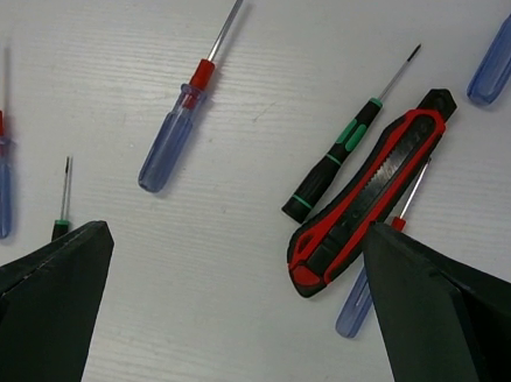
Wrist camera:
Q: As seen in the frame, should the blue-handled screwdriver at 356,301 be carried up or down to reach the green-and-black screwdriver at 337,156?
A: up
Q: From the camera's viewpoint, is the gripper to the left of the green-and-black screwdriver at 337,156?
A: yes
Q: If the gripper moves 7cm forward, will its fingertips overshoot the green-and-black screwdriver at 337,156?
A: no
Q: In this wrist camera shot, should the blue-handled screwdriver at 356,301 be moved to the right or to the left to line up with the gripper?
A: left
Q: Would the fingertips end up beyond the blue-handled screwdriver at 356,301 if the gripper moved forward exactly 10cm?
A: yes
